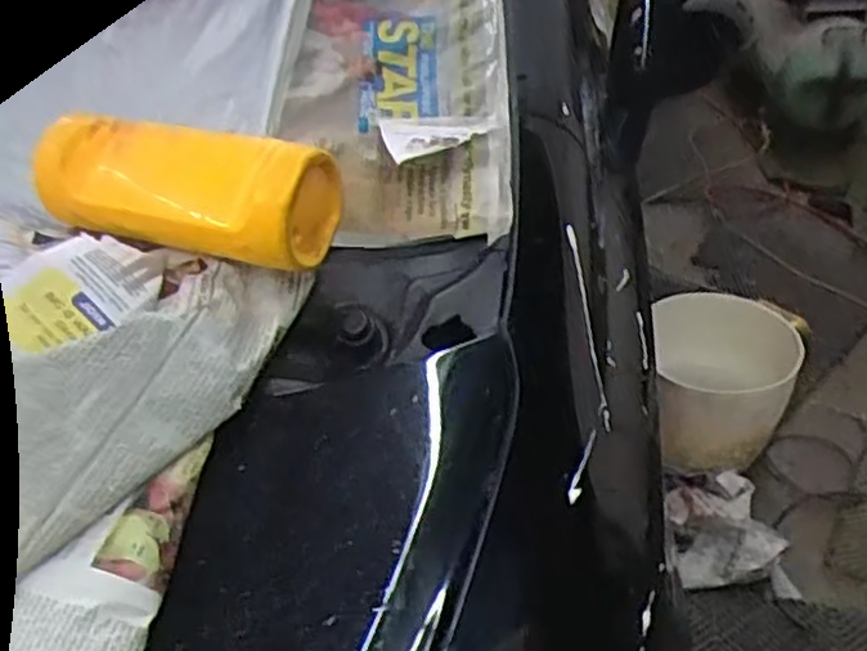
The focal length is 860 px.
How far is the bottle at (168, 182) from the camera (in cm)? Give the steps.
Edge pixels: (31, 159), (341, 216)
Real size ≈ 21.3 cm
Apparent size = √((341 - 31)² + (216 - 159)²) = 315 px
Depth = focal length · real size / apparent size = 860 · 21.3 / 315 = 58.2 cm
